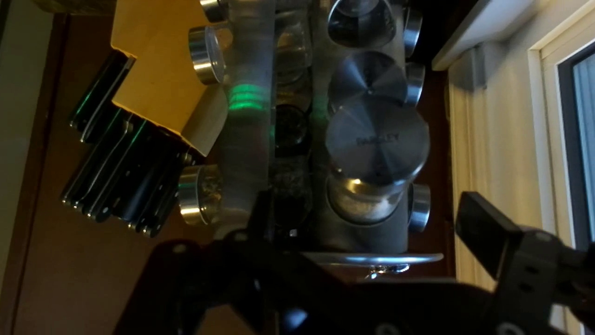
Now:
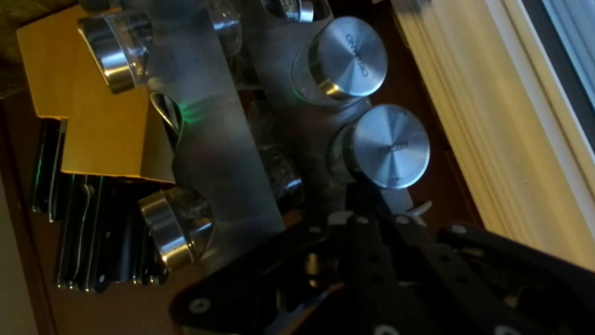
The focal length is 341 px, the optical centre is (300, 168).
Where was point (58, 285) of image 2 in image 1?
[63, 201]
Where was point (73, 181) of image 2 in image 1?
[117, 114]
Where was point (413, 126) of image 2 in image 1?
moved
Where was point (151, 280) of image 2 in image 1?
[144, 230]
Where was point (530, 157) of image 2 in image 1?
hidden
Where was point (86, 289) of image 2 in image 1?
[88, 214]
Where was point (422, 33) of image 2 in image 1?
[466, 112]
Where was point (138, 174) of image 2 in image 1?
[179, 131]
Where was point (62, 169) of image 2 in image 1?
[113, 100]
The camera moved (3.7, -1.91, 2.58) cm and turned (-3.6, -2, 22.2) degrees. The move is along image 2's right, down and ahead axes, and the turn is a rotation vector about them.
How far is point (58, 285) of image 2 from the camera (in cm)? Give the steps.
Same point in image 1: (63, 201)
Lens distortion: small
With the camera's turn undone = (63, 201) rotated by (3.6, 2, -22.2) degrees = (107, 261)
Disparity in x = 107 - 58 = 49 px
Pixels from centre = 107 - 300 = -193 px
Depth = (focal length * move right - pixels from centre * move ahead) / disparity = (341 * 3.7 - (-193) * 2.58) / 49 = (1261.7 - (-497.94)) / 49 = 1759.64 / 49 = 35.9 cm
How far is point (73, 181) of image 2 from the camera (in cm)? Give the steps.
Same point in image 1: (117, 114)
Lens distortion: small
With the camera's turn undone = (117, 114) rotated by (3.6, 2, -22.2) degrees = (120, 164)
Disparity in x = 120 - 73 = 47 px
Pixels from centre = 120 - 300 = -180 px
Depth = (focal length * move right - pixels from centre * move ahead) / disparity = (341 * 3.7 - (-180) * 2.58) / 47 = (1261.7 - (-464.4)) / 47 = 1726.1 / 47 = 36.7 cm
